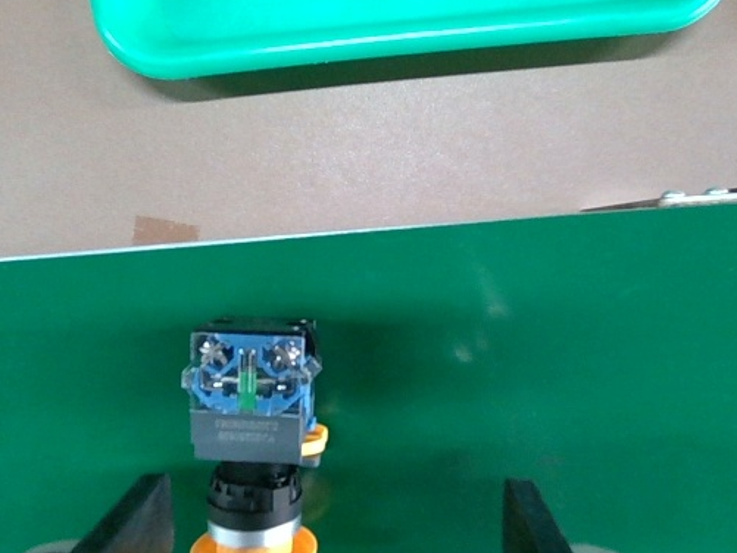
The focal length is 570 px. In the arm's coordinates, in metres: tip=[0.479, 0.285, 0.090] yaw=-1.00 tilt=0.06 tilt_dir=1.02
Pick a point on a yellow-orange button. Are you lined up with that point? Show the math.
Yellow-orange button: at (255, 466)
Where the gripper would land: (349, 461)
Gap right in the image ≈ -0.025 m
Gap up in the image ≈ 0.010 m
Image right, in the arm's axes = (cos(yaw), sin(yaw)) = (cos(-1.00), sin(-1.00)) = (0.540, -0.841)
Image up, in the arm's axes = (-sin(yaw), cos(yaw)) = (0.841, 0.540)
Move = gap right × image right + gap up × image up = -0.025 × (0.540, -0.841) + 0.010 × (0.841, 0.540) = (-0.005, 0.026) m
New position = tip + move = (0.479, 0.285) + (-0.005, 0.026) = (0.474, 0.311) m
Length of the move = √((-0.005)² + 0.026²) = 0.026 m
Lined up (within 0.02 m)? 0.026 ≥ 0.02, so no
